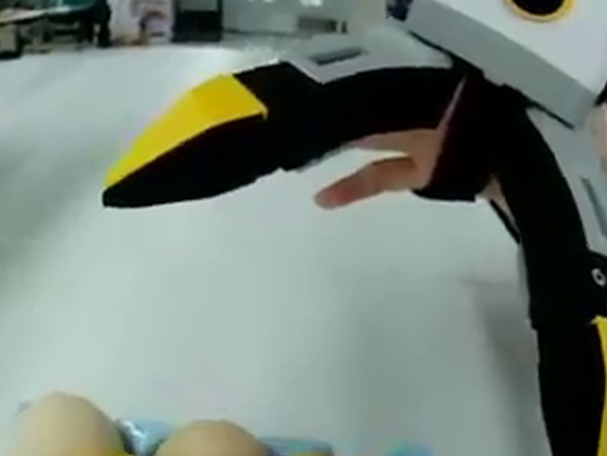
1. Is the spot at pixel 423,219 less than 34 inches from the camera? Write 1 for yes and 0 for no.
1
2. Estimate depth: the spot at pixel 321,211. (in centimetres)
~35.7 centimetres
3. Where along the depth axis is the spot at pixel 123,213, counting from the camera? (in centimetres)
~31.1 centimetres
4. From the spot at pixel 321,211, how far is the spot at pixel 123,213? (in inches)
~6.1 inches
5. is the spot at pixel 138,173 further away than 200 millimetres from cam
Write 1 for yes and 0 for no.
0
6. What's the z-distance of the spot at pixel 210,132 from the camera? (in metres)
~0.111 metres
